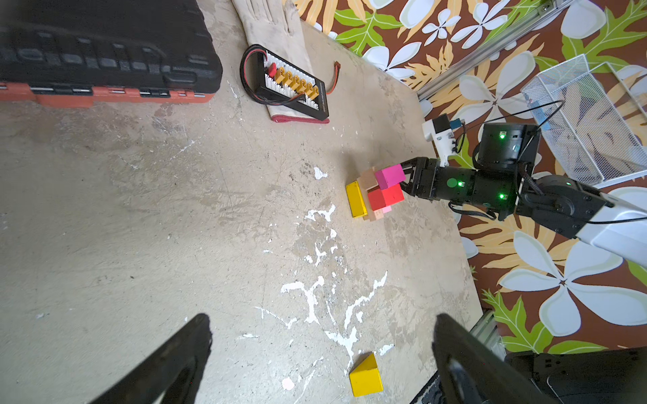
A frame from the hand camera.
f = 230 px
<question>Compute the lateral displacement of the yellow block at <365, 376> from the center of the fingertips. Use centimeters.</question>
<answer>Right by 6.2 centimeters.</answer>
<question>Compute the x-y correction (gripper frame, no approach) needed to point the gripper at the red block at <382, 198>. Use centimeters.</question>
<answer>Right by 10.2 centimeters, then down by 7.4 centimeters.</answer>
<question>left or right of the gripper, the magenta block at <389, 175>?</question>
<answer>Right.</answer>
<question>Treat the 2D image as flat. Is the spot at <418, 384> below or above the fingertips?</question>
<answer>Below.</answer>
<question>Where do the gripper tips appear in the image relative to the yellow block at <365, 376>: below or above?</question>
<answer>Above.</answer>
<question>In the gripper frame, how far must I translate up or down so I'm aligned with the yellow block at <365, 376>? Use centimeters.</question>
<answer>Down by 25.7 centimeters.</answer>
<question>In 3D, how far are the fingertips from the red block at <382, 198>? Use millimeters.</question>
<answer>~291 millimeters.</answer>
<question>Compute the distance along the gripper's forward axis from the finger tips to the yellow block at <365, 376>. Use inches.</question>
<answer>~4.5 inches.</answer>
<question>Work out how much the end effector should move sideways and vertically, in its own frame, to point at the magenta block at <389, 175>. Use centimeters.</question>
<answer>Right by 11.2 centimeters, then down by 4.3 centimeters.</answer>
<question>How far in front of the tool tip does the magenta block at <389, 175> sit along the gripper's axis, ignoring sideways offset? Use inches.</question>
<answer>~10.9 inches.</answer>
